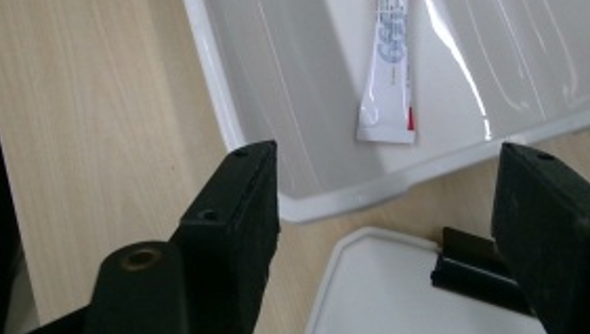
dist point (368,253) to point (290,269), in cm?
approx. 5.4 cm

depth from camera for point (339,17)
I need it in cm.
approx. 28.9 cm

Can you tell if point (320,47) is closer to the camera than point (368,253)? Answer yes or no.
no

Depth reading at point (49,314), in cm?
approx. 29.4 cm

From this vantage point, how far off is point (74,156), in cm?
approx. 30.4 cm

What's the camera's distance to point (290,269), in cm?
approx. 27.7 cm

